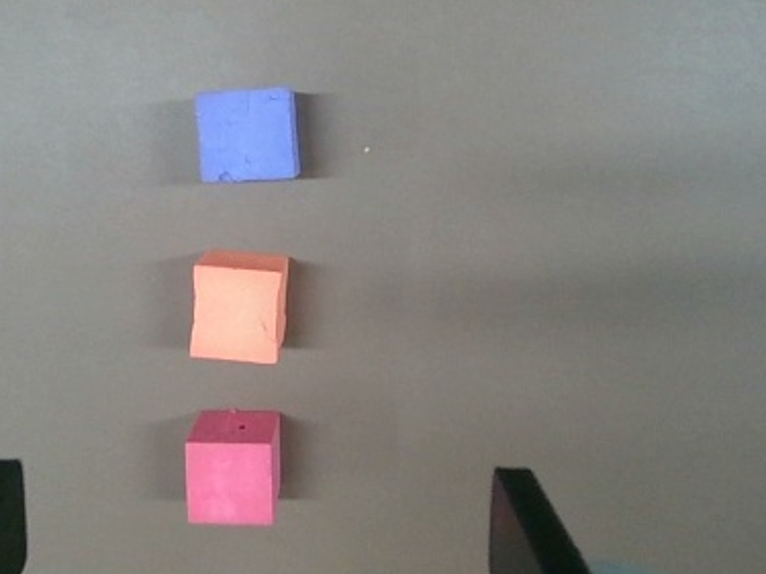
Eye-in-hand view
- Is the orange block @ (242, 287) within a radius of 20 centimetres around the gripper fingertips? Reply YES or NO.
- NO
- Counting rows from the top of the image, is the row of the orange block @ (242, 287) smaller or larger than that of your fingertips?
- smaller
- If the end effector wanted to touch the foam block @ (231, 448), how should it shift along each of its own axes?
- 4.3 centimetres to the left, 13.1 centimetres down, 36.6 centimetres forward
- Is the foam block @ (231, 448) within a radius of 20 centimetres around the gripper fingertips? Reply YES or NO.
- NO
